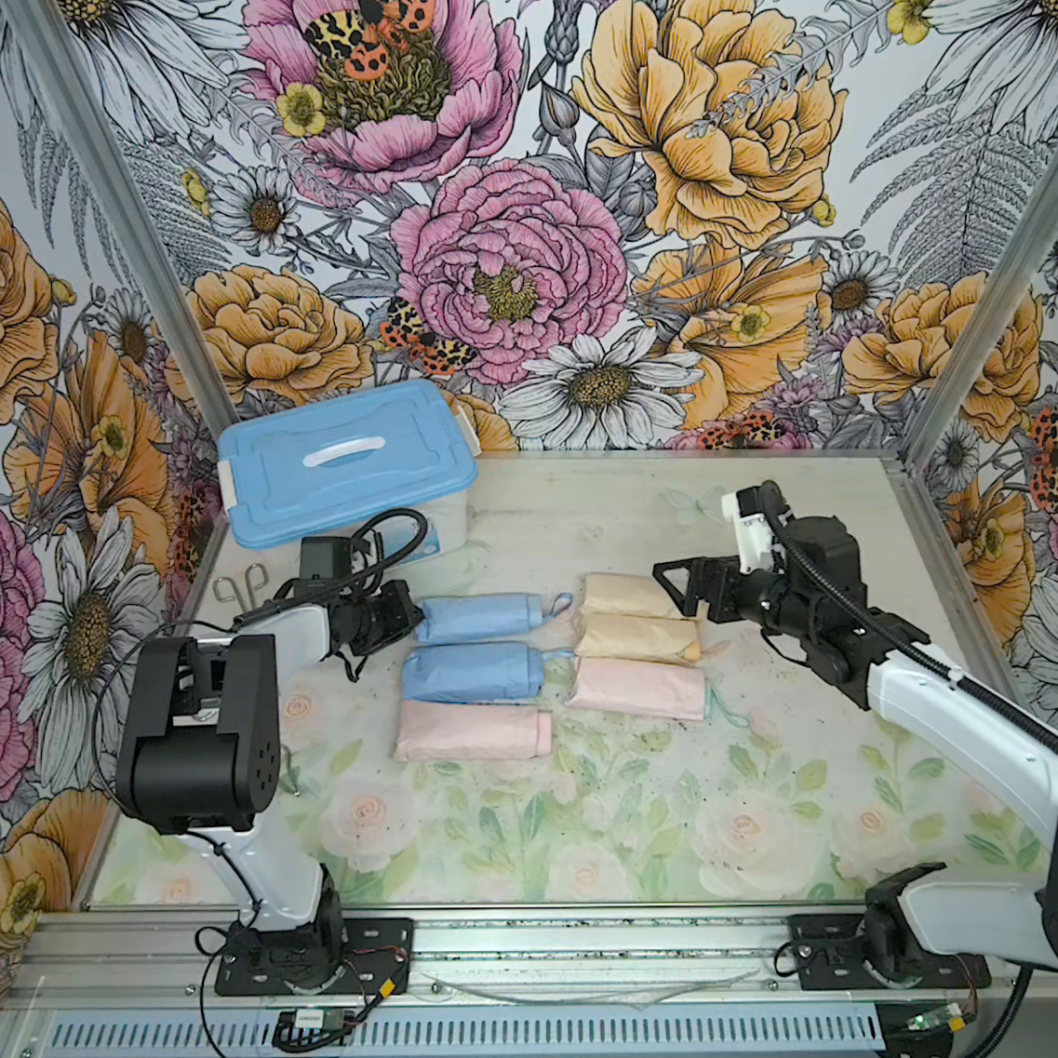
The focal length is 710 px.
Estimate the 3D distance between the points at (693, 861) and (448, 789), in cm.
30.4
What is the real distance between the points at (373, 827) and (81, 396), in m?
0.626
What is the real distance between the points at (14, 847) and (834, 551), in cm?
88.7
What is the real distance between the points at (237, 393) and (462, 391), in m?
0.373
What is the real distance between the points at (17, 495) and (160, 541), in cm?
29.1
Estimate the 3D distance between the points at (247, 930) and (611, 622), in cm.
56.3
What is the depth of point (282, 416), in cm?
105.6
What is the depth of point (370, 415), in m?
1.053
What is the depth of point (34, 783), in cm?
78.1
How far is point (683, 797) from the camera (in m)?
0.867
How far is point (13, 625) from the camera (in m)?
0.749
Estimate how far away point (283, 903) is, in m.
0.607
